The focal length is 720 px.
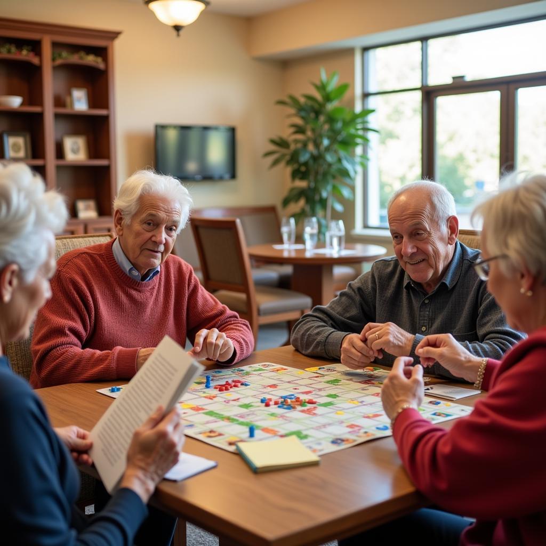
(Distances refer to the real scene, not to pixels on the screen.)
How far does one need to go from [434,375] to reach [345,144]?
479cm

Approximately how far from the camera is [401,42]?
21.3ft

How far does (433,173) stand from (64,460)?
577cm

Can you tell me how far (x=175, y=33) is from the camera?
672 centimetres

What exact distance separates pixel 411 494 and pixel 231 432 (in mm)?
405

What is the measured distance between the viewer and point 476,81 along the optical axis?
5953 millimetres

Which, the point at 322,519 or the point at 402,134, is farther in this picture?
the point at 402,134

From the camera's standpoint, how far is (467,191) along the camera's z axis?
6.21 m

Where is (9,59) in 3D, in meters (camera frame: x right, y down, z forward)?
(-2.13, -1.72, 5.79)

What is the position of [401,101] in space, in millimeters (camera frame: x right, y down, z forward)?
(1202, -1601, 6680)

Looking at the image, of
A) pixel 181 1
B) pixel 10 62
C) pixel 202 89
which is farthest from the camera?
pixel 202 89

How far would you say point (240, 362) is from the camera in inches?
80.7

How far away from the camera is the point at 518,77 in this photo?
18.6 ft

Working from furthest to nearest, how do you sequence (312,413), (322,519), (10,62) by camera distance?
1. (10,62)
2. (312,413)
3. (322,519)

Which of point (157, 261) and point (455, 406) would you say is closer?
point (455, 406)

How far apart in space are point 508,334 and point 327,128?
4998mm

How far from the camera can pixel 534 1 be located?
5.15m

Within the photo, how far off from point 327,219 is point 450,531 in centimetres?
560

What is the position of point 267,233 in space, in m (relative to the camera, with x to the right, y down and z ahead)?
(-0.05, -0.40, 7.27)

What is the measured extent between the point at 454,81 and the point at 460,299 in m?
4.58

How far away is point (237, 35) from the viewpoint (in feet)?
23.8

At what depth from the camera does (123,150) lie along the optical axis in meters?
6.56

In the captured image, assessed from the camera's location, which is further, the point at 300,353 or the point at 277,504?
the point at 300,353
